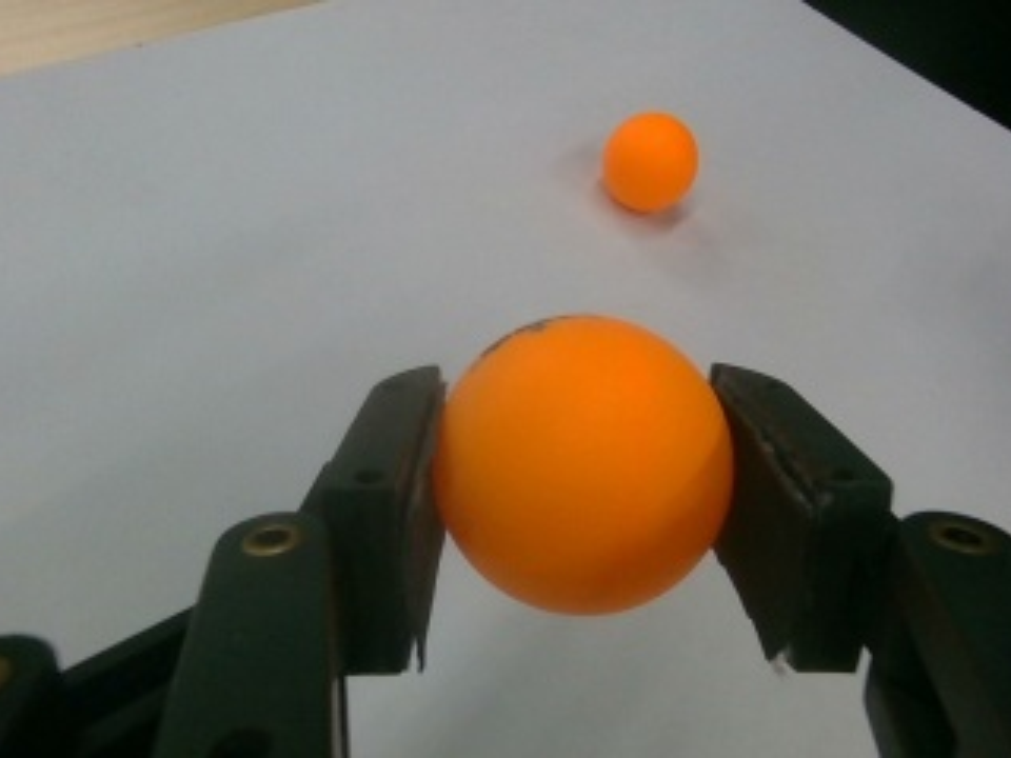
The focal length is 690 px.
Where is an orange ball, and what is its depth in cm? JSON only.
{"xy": [586, 437], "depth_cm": 6.6}
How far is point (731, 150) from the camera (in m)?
0.344
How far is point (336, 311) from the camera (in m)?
0.233
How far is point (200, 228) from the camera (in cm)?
23.8
